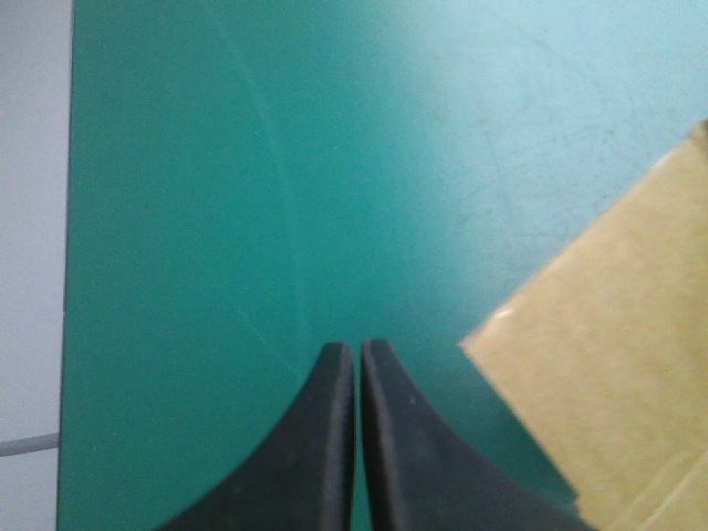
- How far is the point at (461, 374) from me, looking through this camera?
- 339 millimetres
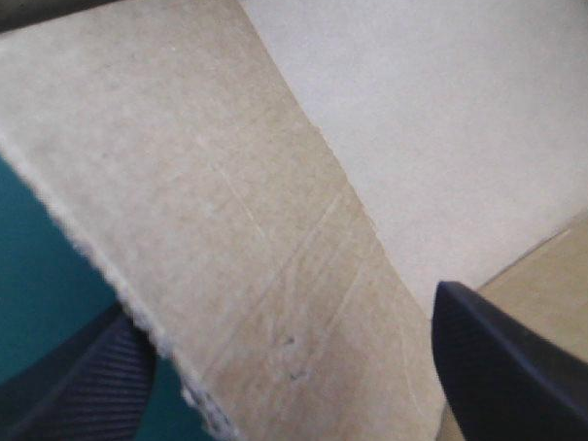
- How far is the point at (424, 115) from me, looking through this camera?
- 225 millimetres
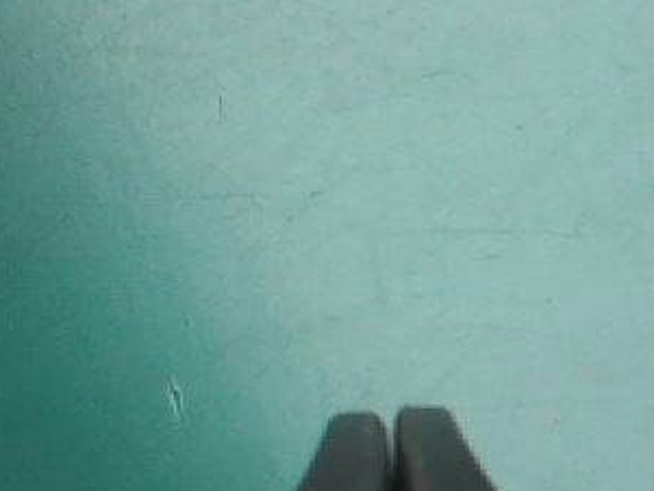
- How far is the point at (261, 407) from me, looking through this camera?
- 226 millimetres
